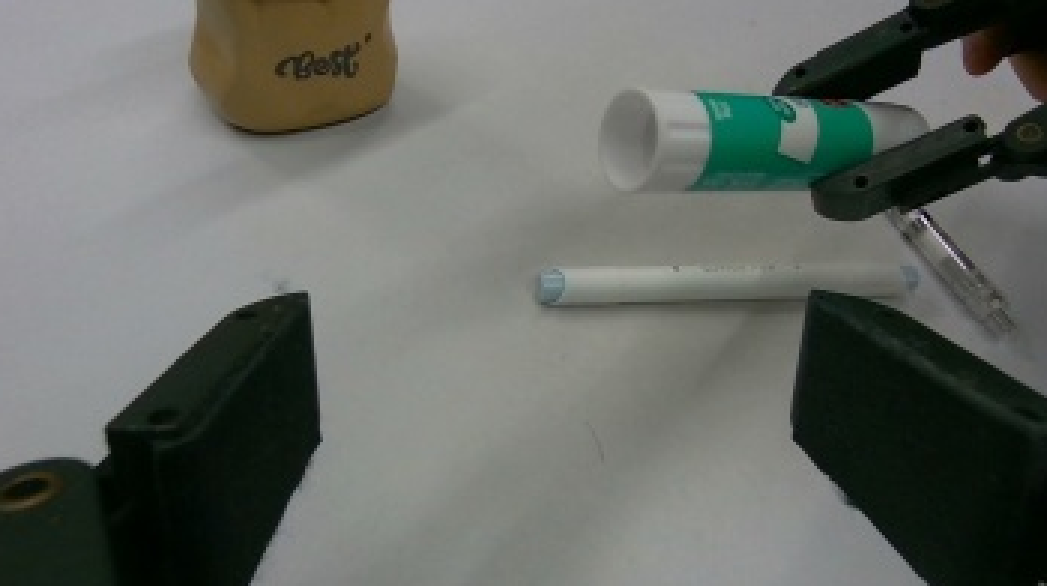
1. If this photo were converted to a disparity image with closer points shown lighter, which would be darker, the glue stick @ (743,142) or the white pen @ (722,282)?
the white pen
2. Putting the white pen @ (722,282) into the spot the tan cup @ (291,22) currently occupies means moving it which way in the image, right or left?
left
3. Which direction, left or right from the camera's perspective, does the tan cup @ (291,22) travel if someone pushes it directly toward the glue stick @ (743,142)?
right
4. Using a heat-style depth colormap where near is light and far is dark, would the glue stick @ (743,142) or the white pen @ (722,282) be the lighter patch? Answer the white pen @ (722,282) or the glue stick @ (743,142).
the glue stick
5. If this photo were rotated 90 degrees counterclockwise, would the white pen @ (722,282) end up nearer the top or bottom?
top
